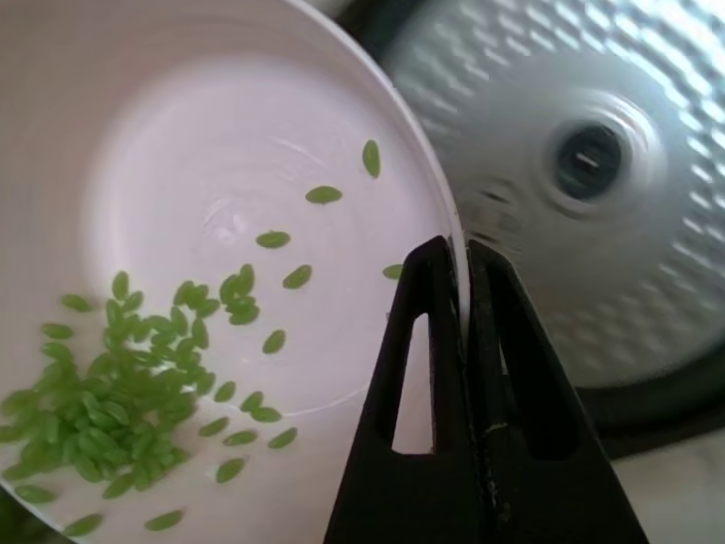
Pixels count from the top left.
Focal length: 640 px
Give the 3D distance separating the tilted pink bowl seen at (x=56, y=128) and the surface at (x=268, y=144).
around 0.051 meters
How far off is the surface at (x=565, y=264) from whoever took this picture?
around 0.295 meters
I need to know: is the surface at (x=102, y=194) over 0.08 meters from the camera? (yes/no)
yes
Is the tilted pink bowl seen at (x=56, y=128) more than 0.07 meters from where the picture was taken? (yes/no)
yes
